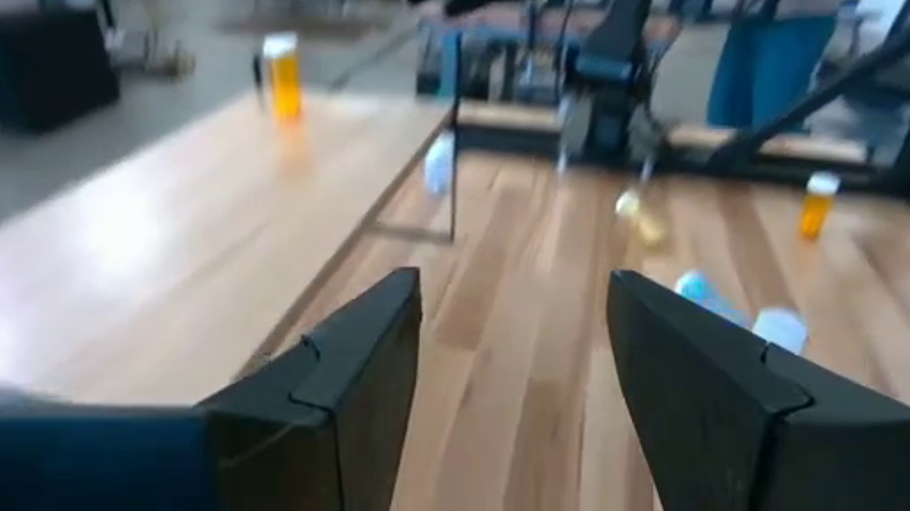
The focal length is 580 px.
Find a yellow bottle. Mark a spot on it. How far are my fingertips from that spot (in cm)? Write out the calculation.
Where the fingertips would meet: pixel (526, 298), depth ≈ 11.0 cm
Yellow bottle: pixel (825, 181), depth ≈ 59.9 cm
Ahead = object depth - fingertip depth = 59.9 - 11.0 = 48.9 cm
Right of the fingertips ≈ 36.1 cm
Down from the fingertips ≈ -3.7 cm
Distance = √(ahead² + right² + down²) = √(48.9² + 36.1² + (-3.7)²) = 60.9 cm
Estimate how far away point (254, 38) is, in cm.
415.5
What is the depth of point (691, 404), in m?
0.08
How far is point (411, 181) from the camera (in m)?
0.71
